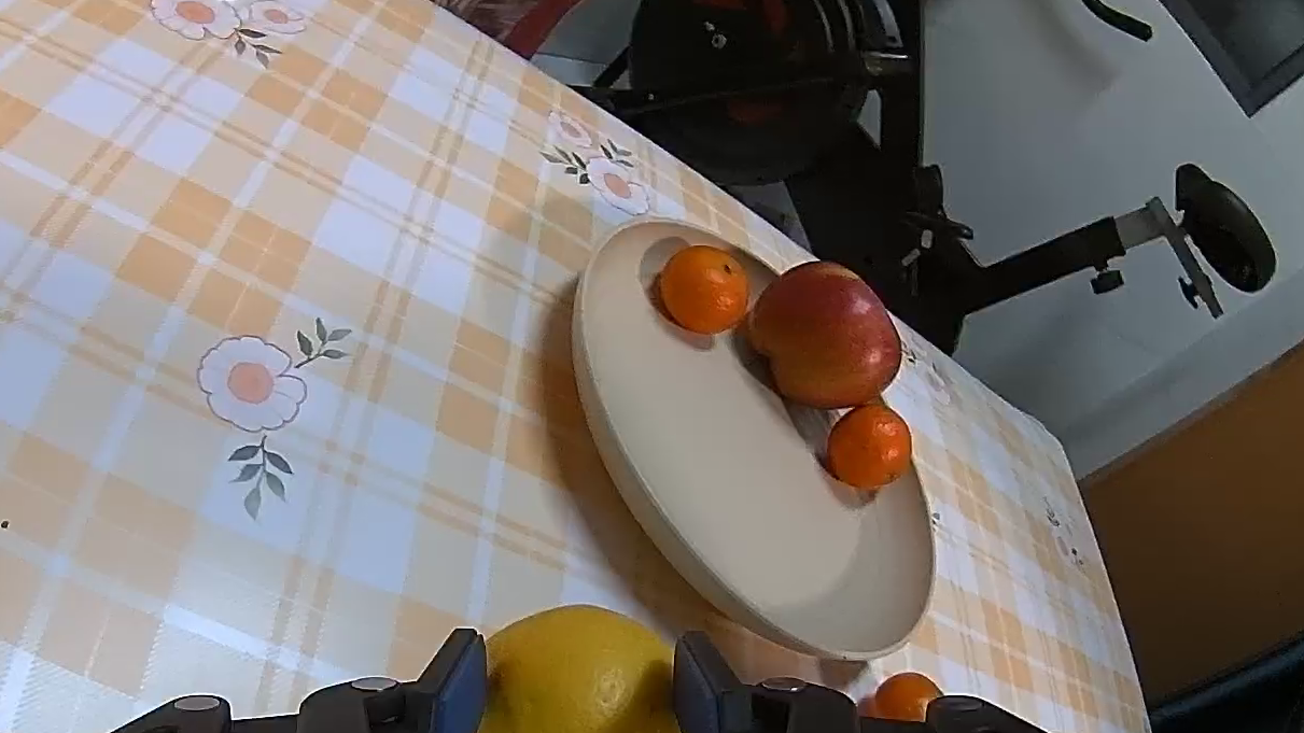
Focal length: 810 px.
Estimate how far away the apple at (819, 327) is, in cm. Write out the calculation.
Real size ~ 6.7 cm
Opposite edges: (787, 271), (863, 404)
Apparent size = sqrt((863 - 787)**2 + (404 - 271)**2) = 153 px
Distance from the camera = focal length * real size / apparent size = 810 * 6.7 / 153 = 35.5 cm
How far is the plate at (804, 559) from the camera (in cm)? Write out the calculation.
Real size ~ 18.5 cm
Opposite edges: (600, 246), (887, 651)
Apparent size = sqrt((887 - 600)**2 + (651 - 246)**2) = 496 px
Distance from the camera = focal length * real size / apparent size = 810 * 18.5 / 496 = 30.2 cm
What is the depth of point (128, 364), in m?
0.185
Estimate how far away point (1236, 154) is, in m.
0.972
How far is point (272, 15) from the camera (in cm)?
28.8
